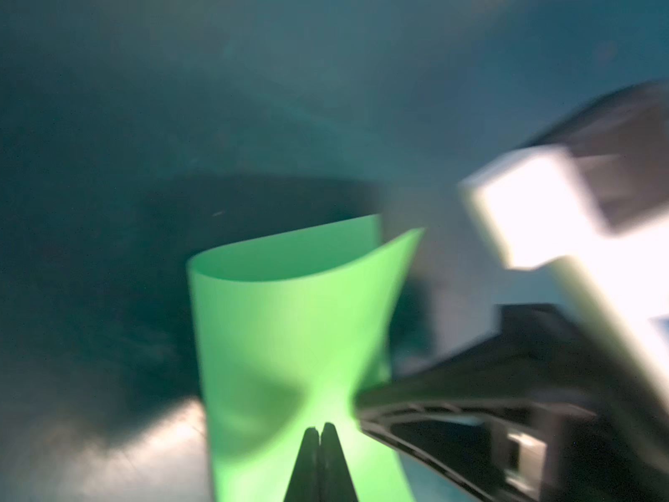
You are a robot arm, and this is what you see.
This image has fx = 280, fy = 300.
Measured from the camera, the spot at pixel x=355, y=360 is 138 mm away.
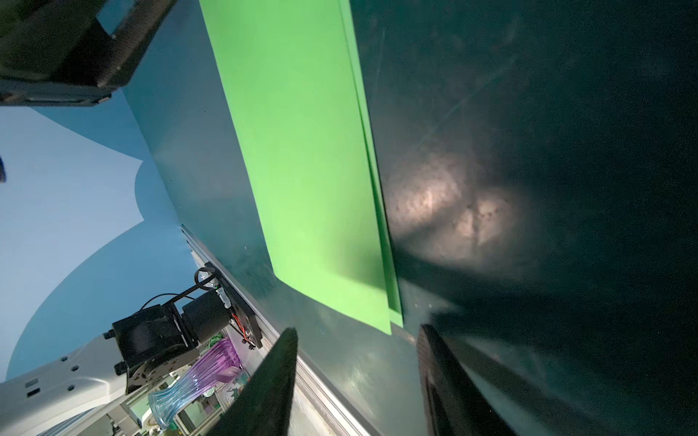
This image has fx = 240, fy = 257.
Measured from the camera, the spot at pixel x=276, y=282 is 217 mm away.
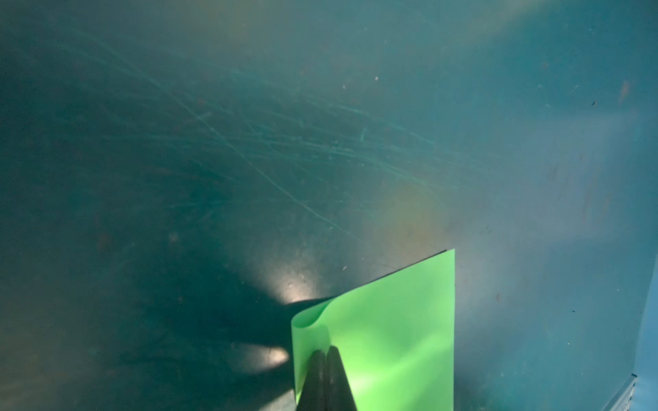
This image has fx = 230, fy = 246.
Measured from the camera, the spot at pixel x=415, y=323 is 121 mm away.
